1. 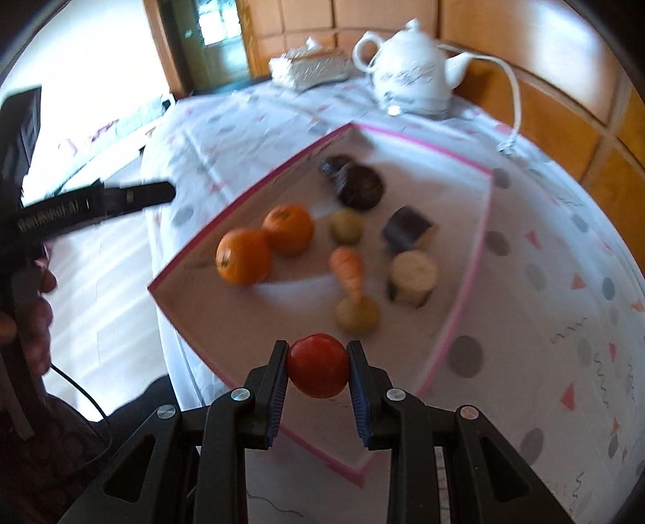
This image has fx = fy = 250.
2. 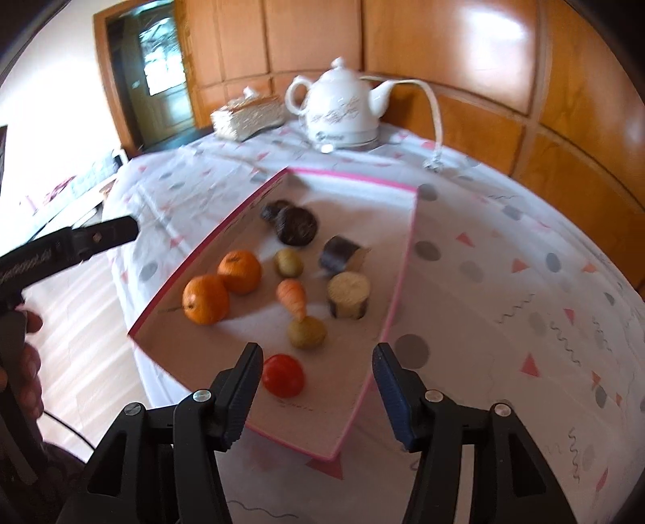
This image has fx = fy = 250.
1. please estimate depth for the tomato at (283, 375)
14.9 centimeters
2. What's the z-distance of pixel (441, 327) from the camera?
19.2 centimeters
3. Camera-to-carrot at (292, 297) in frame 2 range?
18.4 centimeters
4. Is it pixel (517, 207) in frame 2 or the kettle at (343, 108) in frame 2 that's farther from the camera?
the kettle at (343, 108) in frame 2
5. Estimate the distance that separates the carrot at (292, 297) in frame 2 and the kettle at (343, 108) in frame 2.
37.7 centimeters
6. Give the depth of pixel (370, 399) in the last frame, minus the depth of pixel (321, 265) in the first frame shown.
-2.9 centimeters
